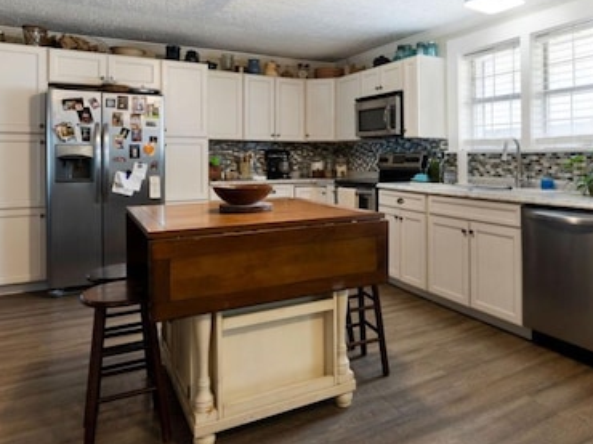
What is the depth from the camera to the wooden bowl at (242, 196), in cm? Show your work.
Edge pixels: (212, 190), (272, 190)
Actual span across the line of sight: about 28.0 cm
Span in the image = 272 - 212 = 60 px
Focal length: about 480 px
Distance = focal length * actual span / span in the image = 480 * 28.0 / 60 = 224.0 cm
